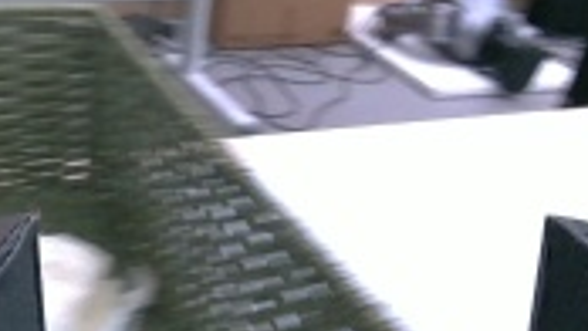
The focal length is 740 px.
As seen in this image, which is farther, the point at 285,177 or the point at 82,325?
the point at 285,177

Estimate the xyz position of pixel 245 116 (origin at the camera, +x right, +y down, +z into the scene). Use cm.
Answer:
(-14.2, -13.6, 207.9)

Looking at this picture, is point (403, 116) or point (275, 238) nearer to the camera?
point (275, 238)

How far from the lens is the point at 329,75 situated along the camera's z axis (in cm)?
253.7

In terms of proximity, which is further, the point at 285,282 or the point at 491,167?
the point at 491,167

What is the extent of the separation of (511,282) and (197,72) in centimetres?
184.0

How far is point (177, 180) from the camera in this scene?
0.321 metres

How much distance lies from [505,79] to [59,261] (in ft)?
7.813

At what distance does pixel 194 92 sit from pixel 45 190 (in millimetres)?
1743

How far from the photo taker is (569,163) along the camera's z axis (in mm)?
621

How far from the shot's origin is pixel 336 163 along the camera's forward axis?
55.5 centimetres

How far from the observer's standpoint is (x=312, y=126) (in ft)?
7.062

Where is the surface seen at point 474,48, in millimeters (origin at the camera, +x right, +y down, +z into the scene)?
(620, -401, 2676)

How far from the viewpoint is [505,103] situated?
251.7cm

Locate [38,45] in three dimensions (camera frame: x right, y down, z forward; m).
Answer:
(-0.141, -0.066, 0.398)

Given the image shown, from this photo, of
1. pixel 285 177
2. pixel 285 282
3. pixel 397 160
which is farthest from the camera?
pixel 397 160

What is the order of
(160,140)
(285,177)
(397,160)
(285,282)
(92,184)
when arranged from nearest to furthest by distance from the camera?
(285,282), (160,140), (92,184), (285,177), (397,160)

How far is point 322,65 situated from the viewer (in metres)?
2.616

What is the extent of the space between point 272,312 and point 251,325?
19mm

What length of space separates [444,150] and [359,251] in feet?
0.591

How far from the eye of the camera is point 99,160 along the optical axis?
42.1cm

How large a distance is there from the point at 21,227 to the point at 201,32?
208.6cm

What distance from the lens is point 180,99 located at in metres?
0.315
